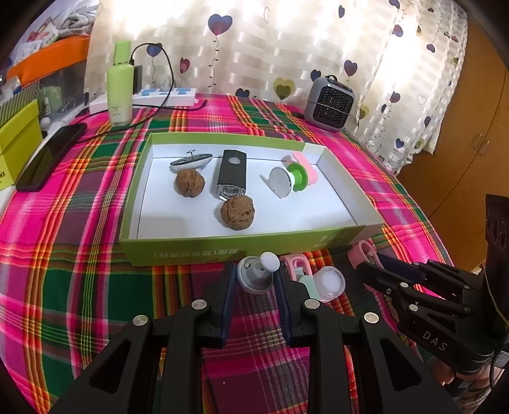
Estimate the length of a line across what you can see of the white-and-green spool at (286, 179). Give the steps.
Real span ≈ 4.4 cm
Endpoints: (270, 186), (306, 172)
Span in the image = sqrt((306 - 270)^2 + (186 - 172)^2) = 39 px
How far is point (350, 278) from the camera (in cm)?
16.7
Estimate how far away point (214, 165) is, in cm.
22.4
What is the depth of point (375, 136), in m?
0.764
